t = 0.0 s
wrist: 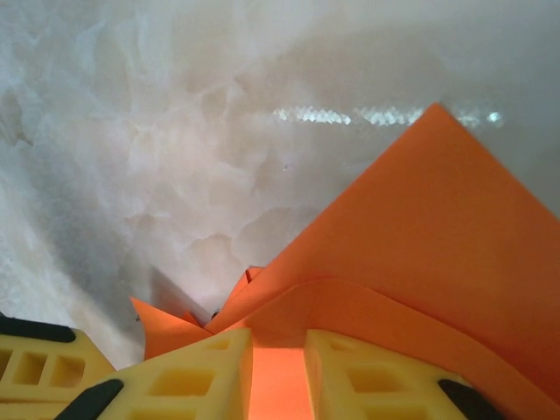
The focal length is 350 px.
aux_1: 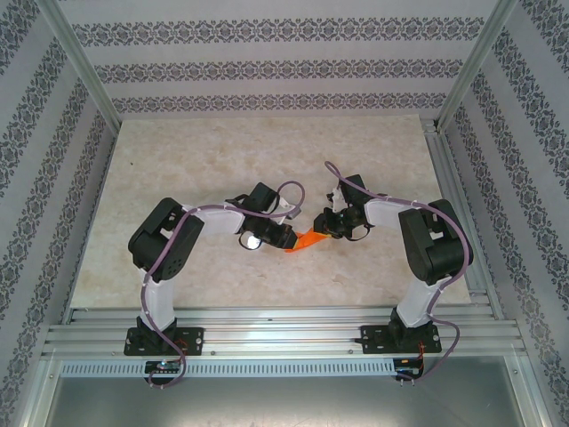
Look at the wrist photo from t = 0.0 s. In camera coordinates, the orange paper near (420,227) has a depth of 6.4 cm.
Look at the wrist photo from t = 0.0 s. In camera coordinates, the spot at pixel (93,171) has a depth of 13.9 cm.
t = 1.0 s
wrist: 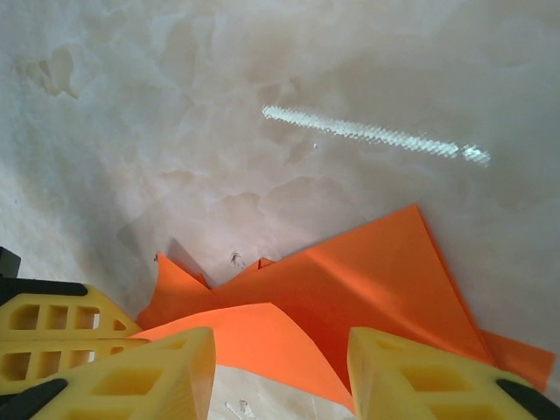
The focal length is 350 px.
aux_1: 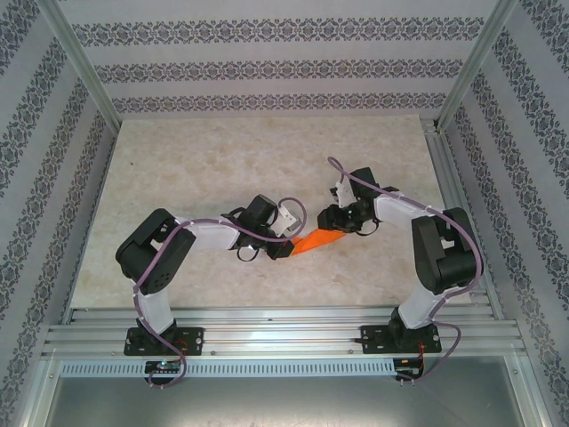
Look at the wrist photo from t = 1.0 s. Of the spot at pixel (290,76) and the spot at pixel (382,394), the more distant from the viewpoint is the spot at pixel (290,76).
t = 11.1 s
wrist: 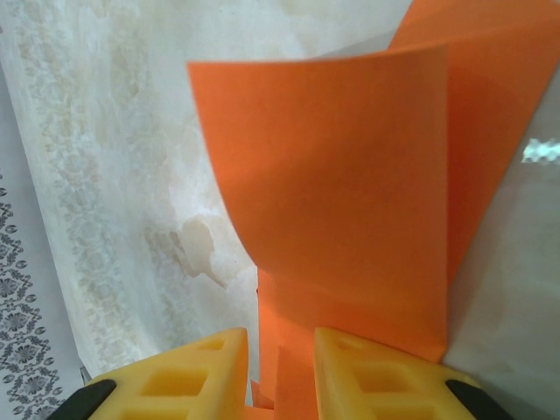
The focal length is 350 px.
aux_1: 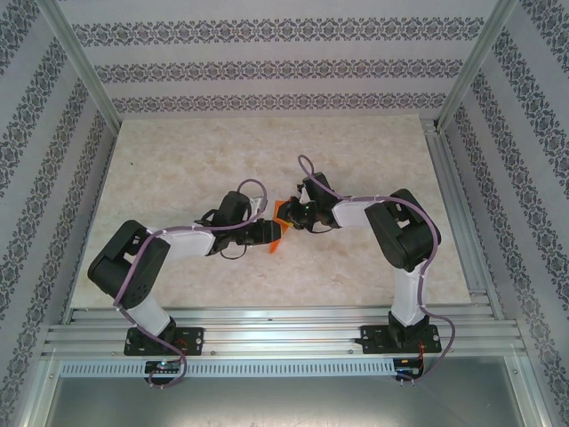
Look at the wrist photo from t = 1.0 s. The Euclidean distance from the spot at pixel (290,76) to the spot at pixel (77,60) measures 13.8 cm.
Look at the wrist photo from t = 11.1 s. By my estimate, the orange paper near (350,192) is 7.2 cm from the camera.
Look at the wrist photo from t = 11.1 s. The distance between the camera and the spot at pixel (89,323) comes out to 40.8 cm.
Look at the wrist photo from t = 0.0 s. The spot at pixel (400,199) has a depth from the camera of 6.5 cm.
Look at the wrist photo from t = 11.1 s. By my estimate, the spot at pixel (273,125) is 8.2 cm from the camera.
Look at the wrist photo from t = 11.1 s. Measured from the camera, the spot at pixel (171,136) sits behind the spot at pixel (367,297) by 6.0 cm.
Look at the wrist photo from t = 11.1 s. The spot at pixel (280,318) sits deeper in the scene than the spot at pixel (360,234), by 2.9 cm.
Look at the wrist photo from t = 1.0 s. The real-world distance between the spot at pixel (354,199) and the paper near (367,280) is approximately 2.7 cm.
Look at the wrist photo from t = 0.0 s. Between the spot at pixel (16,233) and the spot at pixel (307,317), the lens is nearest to the spot at pixel (307,317).
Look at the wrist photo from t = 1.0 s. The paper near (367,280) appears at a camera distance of 11.2 cm.
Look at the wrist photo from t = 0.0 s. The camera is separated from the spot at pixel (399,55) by 6.1 cm.
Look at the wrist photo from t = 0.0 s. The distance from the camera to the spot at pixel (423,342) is 6.7 cm.
